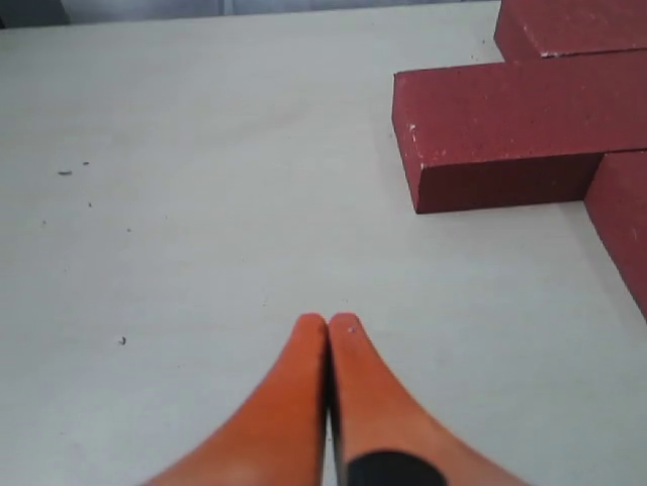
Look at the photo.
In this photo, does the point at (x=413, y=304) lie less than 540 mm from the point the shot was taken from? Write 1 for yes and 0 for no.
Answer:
1
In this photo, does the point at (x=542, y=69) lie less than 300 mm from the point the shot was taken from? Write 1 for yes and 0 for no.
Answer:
0
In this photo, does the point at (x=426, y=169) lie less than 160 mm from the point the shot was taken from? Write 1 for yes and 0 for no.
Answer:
0
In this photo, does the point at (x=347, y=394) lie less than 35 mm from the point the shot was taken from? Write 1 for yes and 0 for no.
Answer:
0
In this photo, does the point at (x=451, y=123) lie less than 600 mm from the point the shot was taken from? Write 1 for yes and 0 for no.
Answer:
1
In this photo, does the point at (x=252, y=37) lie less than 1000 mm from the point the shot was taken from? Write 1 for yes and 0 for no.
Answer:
1
